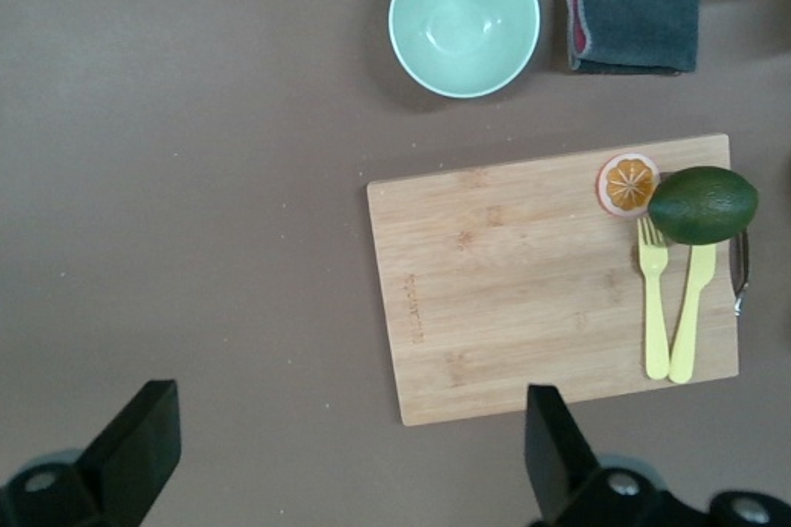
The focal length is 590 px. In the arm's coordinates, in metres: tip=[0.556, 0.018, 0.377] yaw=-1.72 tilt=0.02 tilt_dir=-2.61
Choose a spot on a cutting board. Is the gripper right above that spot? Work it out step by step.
Cutting board: pixel (512, 284)
Spot straight below the gripper: (375, 196)
Error right in the image ≈ 0.125 m
Error up in the image ≈ -0.083 m
Image right, in the arm's axes = (cos(yaw), sin(yaw)) = (cos(-1.72), sin(-1.72)) = (-0.149, -0.989)
Image up, in the arm's axes = (-sin(yaw), cos(yaw)) = (0.989, -0.149)
Move = error right · image right + error up · image up = 0.125 · (-0.149, -0.989) + (-0.083) · (0.989, -0.149) = (-0.101, -0.111) m
Target = tip + move = (0.556, 0.018) + (-0.101, -0.111) = (0.455, -0.093) m
Length of the move = √((-0.101)² + (-0.111)²) = 0.150 m
Lined up (within 0.02 m)? 0.150 ≥ 0.02, so no
